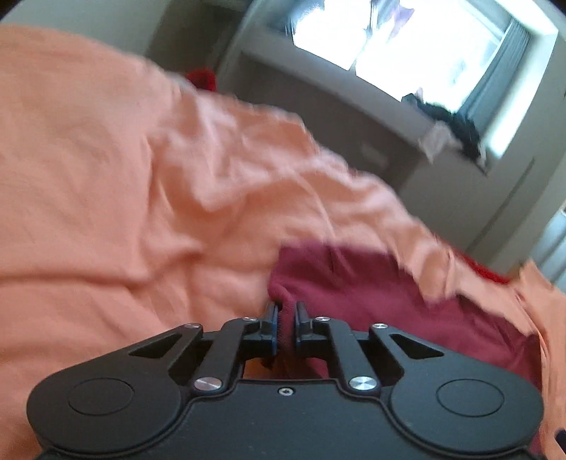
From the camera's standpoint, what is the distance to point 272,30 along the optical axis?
55.39 inches

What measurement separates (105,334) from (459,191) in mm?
1904

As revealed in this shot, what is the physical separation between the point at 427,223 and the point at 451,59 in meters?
1.654

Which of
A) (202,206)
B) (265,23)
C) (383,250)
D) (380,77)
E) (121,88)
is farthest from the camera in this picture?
(380,77)

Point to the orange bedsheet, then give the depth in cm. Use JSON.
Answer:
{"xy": [105, 176], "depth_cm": 17.9}

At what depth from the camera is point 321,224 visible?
323 mm

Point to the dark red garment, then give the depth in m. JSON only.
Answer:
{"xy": [382, 287], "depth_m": 0.273}

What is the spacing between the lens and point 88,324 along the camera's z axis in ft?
0.297

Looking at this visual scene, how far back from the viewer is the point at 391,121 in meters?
1.410

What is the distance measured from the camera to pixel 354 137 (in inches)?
76.60

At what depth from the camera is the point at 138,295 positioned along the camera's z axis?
151mm

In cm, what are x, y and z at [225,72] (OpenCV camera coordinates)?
(-38.9, -107.6, 135.0)

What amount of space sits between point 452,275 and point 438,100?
218.7cm

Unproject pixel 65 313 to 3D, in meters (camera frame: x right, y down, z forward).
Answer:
(-0.097, 0.029, 0.081)

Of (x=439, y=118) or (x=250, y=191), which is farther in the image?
(x=439, y=118)

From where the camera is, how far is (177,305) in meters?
0.173

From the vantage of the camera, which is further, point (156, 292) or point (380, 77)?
point (380, 77)

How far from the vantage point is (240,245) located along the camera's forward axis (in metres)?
0.251

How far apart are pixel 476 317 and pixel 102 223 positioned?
17.42 inches
